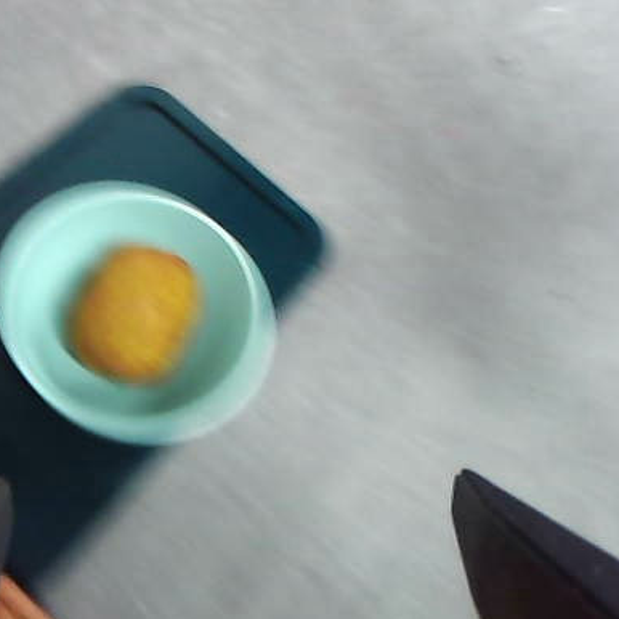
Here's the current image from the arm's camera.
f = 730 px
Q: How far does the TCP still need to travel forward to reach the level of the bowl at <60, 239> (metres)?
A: About 0.247 m.
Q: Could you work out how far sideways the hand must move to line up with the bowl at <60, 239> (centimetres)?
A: Should be 8.8 cm left.
